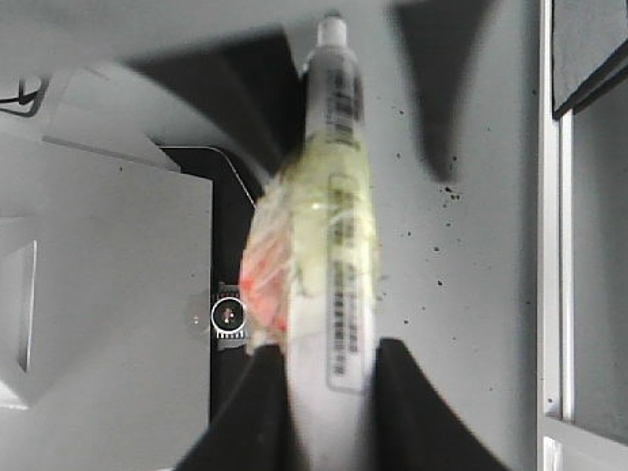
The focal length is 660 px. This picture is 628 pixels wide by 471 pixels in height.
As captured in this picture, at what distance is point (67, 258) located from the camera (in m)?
0.60

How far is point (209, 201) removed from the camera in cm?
92.2

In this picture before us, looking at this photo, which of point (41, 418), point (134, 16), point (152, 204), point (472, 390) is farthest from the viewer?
point (472, 390)

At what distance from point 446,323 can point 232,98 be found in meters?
0.98

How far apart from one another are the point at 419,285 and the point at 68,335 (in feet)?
2.01

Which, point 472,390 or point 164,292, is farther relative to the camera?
point 472,390

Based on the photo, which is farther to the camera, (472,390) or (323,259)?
(472,390)

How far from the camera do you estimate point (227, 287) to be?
92.9 centimetres

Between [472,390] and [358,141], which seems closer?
[358,141]

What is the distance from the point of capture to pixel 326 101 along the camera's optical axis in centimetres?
14.0

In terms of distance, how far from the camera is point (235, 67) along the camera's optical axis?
0.12 meters

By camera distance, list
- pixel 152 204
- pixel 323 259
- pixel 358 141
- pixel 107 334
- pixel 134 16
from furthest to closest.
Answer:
pixel 152 204 > pixel 107 334 > pixel 358 141 > pixel 323 259 > pixel 134 16

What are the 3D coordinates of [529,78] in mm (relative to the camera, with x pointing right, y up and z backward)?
(365, 266, -1110)

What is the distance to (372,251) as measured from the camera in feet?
0.39

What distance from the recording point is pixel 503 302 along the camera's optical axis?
1064 millimetres

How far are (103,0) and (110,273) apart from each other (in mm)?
615

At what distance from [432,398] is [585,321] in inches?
41.56

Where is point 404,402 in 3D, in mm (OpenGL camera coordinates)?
(12, -23, -92)

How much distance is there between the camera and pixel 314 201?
122 mm

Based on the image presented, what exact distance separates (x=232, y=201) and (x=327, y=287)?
87.7cm

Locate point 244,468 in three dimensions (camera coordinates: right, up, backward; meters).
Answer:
(-0.008, -0.027, -0.077)

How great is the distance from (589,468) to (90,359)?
445 millimetres

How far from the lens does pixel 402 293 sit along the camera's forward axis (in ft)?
3.51
